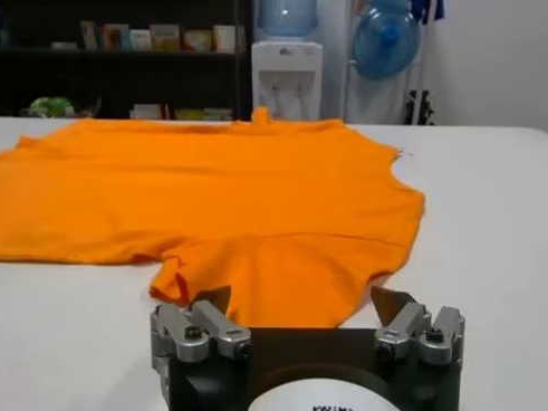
Behind pixel (51, 347), at a greater camera distance, sits pixel (388, 46), by 1.170 m.
The distance separating pixel (509, 105) and pixel (128, 122) is roughly 1.944 m.
The depth of pixel (156, 65) is 1.945 m.
Looking through the camera, pixel (128, 122) is about 0.676 m away.
In camera coordinates, pixel (509, 105) has a depth of 1.861 m.
